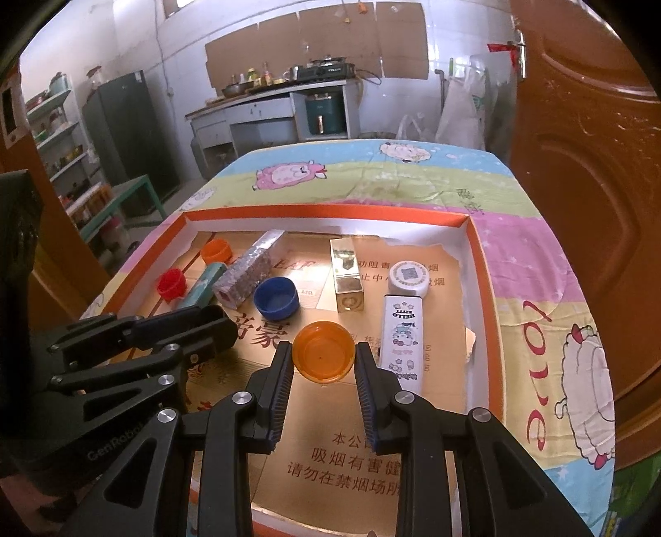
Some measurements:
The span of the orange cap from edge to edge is 1 inch.
